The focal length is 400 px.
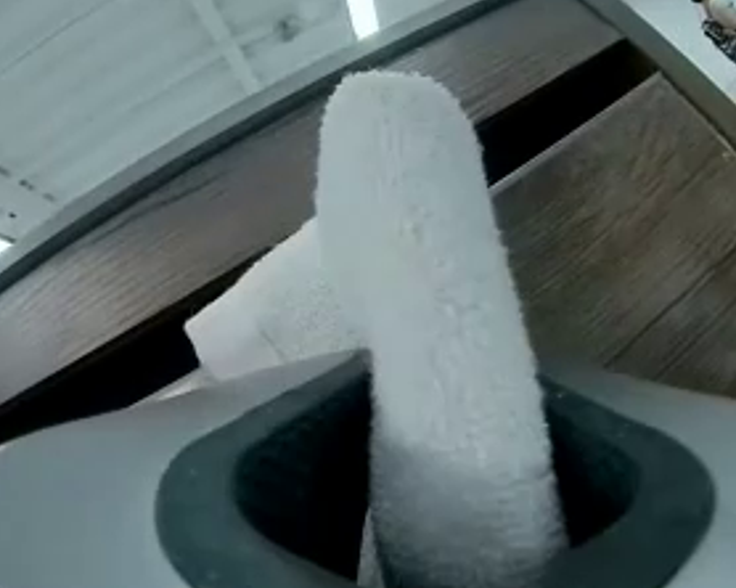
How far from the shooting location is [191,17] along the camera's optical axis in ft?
7.371

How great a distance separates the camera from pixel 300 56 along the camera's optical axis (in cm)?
309.0

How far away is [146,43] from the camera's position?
2285mm

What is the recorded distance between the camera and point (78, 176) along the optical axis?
10.244ft

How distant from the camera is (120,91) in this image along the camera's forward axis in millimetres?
2552

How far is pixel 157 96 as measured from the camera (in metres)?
2.776

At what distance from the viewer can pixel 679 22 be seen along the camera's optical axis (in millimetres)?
3610

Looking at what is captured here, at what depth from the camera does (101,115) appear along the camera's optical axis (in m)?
2.666

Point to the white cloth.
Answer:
(427, 335)

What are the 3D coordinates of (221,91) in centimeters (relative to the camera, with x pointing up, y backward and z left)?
(164.2, -304.8, 132.0)
